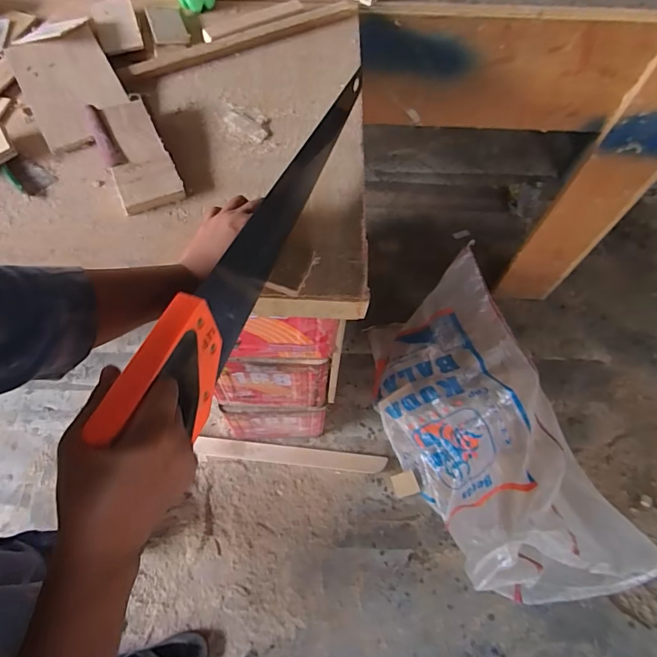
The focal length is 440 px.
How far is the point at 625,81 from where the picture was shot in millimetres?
794

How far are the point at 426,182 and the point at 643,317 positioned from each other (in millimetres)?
775

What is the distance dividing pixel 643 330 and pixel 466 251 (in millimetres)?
590

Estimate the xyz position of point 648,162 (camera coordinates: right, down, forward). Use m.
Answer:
(0.621, -0.324, 0.916)

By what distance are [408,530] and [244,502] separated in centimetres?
40.2

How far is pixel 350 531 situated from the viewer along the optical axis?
105.8 centimetres

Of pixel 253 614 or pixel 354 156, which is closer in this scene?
pixel 354 156

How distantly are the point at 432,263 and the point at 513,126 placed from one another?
55.9 centimetres

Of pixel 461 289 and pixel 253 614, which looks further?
pixel 461 289

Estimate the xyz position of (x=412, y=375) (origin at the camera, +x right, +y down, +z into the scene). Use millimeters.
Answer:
(206, 115, 1117)

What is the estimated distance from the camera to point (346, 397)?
120.9cm

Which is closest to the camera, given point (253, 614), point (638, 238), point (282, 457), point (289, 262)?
point (289, 262)

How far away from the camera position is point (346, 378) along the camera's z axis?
4.042 feet

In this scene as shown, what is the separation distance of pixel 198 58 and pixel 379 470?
0.95 metres

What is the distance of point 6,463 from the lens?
3.548 feet

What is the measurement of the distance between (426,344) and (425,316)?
8.9 centimetres

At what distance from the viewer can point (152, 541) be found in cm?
103.2

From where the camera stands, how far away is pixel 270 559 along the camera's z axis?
104.0cm

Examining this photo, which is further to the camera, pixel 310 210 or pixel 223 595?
pixel 223 595

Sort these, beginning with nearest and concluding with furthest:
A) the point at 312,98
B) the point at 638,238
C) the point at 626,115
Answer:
the point at 312,98 < the point at 626,115 < the point at 638,238

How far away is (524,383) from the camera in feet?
3.56

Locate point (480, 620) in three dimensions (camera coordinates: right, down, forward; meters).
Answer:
(0.326, 0.633, 0.991)

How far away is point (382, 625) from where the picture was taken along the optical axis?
3.188 ft
